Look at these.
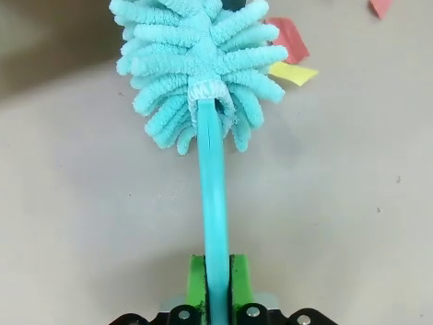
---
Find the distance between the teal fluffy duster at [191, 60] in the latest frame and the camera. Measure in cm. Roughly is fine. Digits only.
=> 13
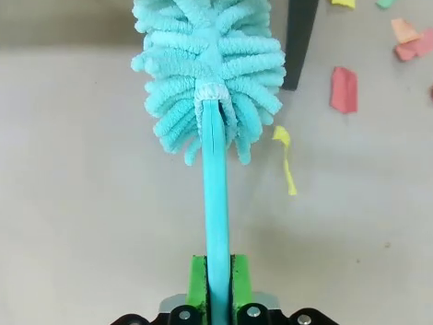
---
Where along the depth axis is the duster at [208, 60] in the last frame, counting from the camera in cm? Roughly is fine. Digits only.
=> 13
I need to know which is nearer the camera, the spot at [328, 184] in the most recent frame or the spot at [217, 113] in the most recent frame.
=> spot at [217, 113] in the most recent frame
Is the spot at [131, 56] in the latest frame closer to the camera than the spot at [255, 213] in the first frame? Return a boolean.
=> False
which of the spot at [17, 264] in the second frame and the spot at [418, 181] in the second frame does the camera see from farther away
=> spot at [17, 264] in the second frame
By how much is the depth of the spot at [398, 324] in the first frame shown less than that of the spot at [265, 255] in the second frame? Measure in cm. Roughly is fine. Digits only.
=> 5
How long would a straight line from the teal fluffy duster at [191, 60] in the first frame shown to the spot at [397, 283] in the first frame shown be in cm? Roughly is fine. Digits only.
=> 18
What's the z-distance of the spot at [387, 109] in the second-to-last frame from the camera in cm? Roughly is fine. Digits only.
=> 19
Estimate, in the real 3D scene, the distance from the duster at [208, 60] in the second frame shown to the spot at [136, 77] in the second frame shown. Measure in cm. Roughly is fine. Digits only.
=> 15
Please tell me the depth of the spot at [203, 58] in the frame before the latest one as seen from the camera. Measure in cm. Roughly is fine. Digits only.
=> 13
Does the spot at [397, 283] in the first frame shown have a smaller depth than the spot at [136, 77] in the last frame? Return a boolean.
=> True
